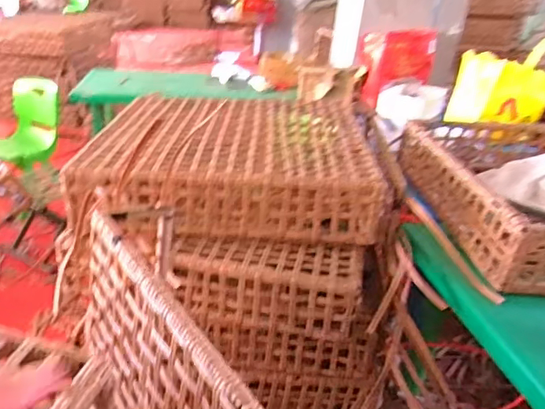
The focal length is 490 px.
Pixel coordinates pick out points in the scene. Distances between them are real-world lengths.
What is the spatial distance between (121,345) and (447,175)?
81.8cm

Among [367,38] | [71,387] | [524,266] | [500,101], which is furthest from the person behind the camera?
[367,38]

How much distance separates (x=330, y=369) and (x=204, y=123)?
2.231 feet

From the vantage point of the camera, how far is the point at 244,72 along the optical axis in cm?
255.7

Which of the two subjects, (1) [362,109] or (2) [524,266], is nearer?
(2) [524,266]

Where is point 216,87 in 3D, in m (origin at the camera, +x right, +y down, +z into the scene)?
(-0.285, -0.567, 2.496)

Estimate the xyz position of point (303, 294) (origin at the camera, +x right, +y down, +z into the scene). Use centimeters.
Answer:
(5.7, 17.5, 95.1)

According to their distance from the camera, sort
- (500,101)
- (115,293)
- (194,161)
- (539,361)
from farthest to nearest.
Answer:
(500,101), (194,161), (539,361), (115,293)

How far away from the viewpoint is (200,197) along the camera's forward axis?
0.981 meters

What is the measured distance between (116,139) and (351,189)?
543 mm

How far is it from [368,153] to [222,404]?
76.5cm

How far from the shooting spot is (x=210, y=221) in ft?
3.286

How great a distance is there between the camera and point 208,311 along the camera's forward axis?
1019 mm

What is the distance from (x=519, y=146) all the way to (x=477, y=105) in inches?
8.33

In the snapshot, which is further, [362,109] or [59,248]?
[362,109]

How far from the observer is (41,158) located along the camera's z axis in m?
2.099

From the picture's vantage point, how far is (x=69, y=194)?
38.76 inches

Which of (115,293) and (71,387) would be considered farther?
(115,293)

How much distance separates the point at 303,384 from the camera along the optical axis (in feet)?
3.738

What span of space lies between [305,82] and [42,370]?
6.227 feet

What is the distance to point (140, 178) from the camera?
38.01 inches

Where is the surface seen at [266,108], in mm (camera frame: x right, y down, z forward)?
(-22, -267, 1446)

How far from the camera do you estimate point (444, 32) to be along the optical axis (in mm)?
2132
